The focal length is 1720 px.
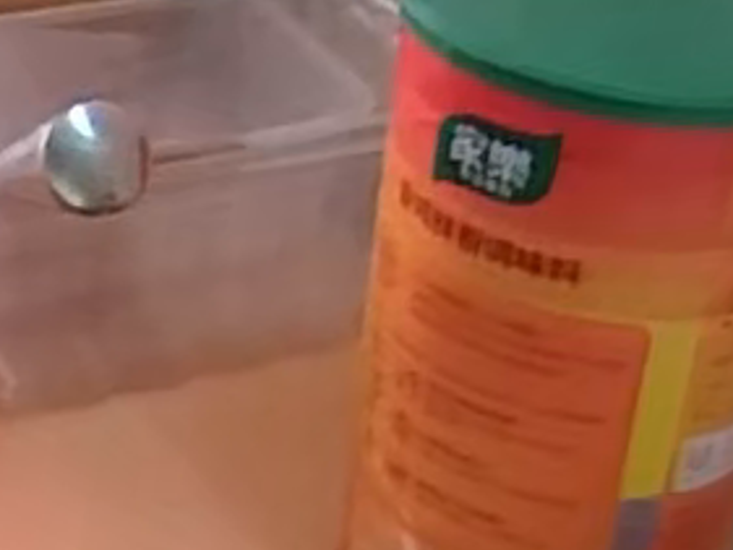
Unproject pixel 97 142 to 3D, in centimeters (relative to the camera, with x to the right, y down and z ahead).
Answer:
(-7.5, -3.7, 47.4)

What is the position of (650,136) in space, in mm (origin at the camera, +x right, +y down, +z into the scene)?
(71, -35, 434)

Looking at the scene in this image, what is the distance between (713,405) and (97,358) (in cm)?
27.9

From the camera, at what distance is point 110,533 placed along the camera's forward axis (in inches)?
24.72

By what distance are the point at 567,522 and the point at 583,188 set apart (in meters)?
0.108

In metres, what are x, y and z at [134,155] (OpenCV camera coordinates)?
(-0.065, -0.033, 0.475)

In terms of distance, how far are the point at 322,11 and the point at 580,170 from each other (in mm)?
417

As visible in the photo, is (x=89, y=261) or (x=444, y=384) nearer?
(x=444, y=384)

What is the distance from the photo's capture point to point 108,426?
666 millimetres

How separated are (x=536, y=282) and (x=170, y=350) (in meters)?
0.271

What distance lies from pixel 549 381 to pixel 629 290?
0.123 ft

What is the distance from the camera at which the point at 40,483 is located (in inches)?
25.26

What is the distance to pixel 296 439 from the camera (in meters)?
0.705

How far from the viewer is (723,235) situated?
453 millimetres

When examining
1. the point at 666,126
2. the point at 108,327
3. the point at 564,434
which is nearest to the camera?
the point at 666,126

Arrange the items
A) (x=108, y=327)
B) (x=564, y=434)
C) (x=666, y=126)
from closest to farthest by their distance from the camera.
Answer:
1. (x=666, y=126)
2. (x=564, y=434)
3. (x=108, y=327)

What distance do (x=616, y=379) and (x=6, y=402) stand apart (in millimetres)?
278

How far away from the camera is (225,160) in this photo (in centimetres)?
61.1

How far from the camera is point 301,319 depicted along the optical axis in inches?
28.86

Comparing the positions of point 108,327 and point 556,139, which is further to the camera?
point 108,327

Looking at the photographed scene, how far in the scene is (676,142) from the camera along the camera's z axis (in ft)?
1.430

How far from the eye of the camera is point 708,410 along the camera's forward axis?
491 mm
